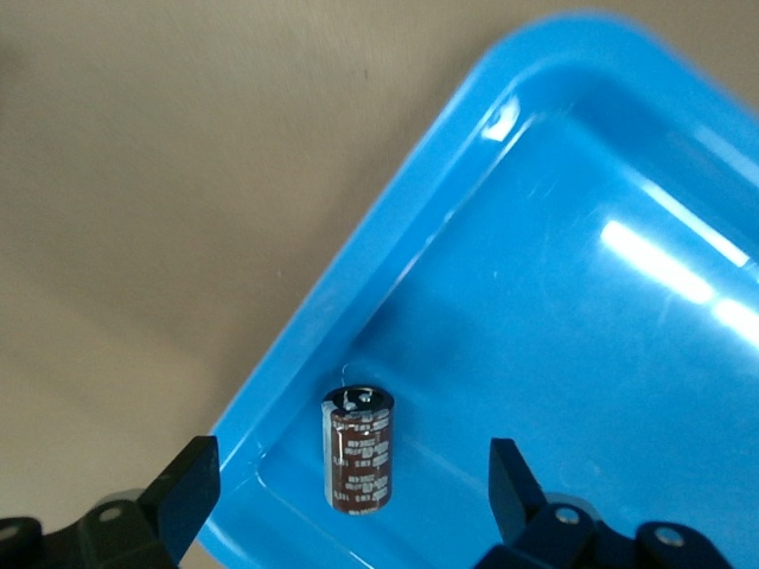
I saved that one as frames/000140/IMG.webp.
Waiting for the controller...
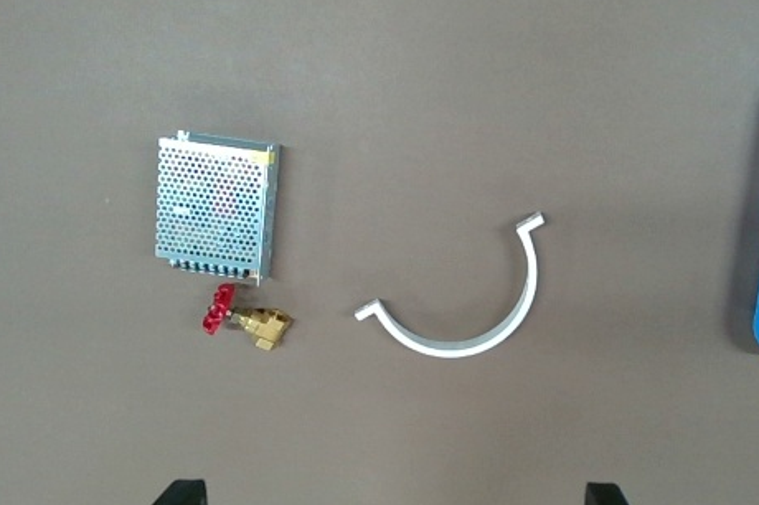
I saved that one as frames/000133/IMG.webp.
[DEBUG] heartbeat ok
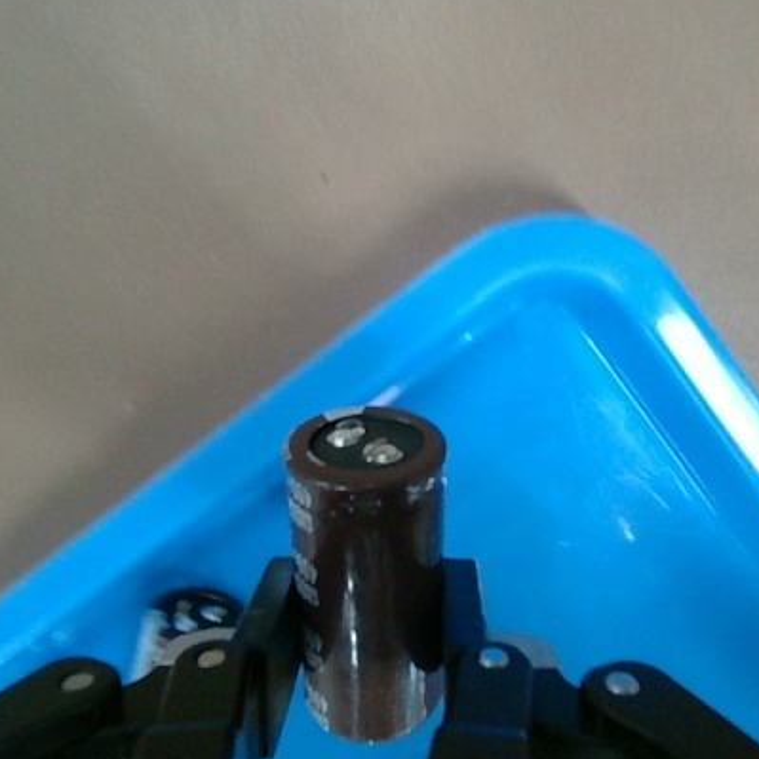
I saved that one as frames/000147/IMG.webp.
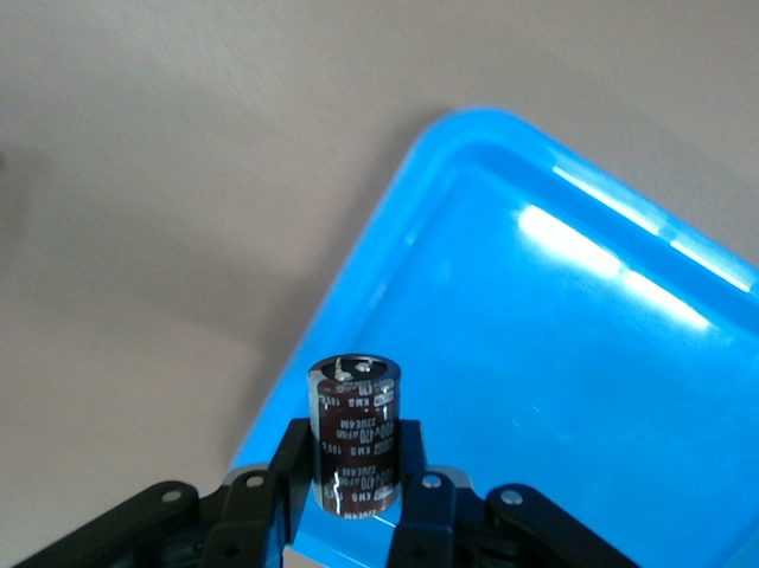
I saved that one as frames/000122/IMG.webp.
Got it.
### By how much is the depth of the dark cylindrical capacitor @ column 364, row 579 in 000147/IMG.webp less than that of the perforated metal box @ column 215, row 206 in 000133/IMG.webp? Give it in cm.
44.6 cm

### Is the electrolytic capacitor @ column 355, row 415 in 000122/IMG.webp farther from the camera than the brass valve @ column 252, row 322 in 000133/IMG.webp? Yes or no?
no

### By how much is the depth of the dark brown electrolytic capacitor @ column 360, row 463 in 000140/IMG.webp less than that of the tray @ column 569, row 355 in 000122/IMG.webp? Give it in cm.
8.0 cm

